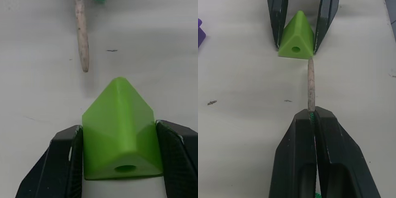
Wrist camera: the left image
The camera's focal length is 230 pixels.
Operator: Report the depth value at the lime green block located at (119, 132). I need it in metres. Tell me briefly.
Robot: The distance between the lens and the lime green block located at (119, 132) is 0.078 m.
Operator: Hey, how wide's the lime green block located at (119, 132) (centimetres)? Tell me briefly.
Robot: The physical width of the lime green block located at (119, 132) comes out to 2.9 cm.
